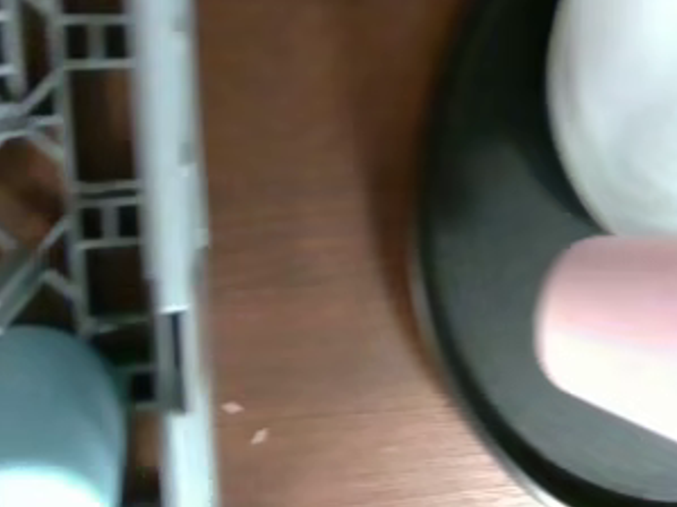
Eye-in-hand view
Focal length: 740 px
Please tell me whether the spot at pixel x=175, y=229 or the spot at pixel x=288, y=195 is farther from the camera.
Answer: the spot at pixel x=288, y=195
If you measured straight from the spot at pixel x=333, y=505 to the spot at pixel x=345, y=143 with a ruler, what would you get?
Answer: approx. 0.17 m
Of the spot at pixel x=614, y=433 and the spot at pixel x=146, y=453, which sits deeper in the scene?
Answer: the spot at pixel x=614, y=433
